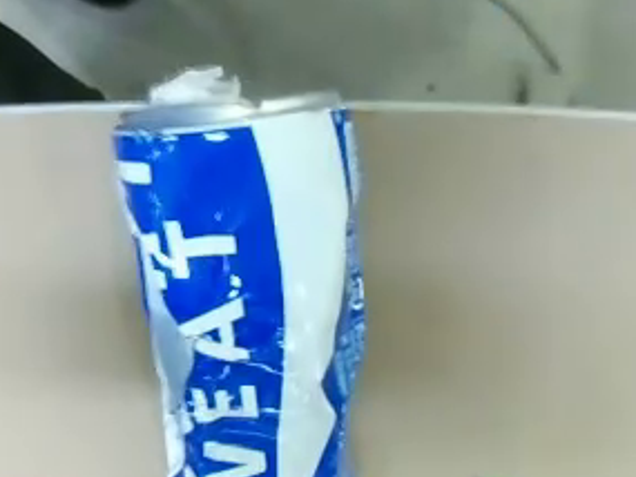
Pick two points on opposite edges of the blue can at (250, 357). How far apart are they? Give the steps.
True size ≈ 4.5 cm
Endpoints: (156, 368), (362, 345)
Size in pixels = √((362 − 156)² + (368 − 345)²) = 207 px
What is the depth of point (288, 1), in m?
0.965
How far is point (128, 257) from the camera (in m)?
0.211
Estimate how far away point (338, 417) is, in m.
0.175
